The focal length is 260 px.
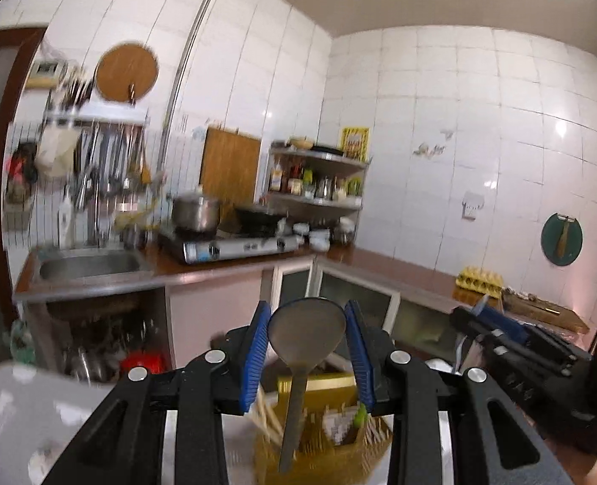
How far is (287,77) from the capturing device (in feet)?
5.823

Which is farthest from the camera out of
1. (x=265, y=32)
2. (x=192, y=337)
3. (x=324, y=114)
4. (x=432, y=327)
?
(x=324, y=114)

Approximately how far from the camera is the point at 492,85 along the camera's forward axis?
1207mm

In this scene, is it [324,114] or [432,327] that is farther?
[324,114]

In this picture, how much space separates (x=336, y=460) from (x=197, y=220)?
110.9cm

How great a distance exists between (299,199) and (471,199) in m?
1.195

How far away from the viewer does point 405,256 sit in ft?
5.841

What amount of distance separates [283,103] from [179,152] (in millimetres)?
932

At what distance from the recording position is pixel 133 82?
38.34 inches

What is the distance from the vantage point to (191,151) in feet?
4.574

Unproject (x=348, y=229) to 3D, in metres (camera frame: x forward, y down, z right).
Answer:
(1.936, -0.099, 0.372)

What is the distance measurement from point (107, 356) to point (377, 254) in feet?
6.081

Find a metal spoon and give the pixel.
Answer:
[304,339]

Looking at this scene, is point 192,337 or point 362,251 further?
point 362,251

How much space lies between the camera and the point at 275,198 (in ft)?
6.393

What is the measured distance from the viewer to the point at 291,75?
1.796 meters

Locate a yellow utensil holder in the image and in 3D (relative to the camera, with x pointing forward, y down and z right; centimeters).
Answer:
[319,453], at (20.4, 21.7, 2.0)

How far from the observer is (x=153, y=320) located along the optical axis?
1.014 meters

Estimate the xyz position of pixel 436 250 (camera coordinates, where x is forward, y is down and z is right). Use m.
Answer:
(1.627, 0.051, 0.951)
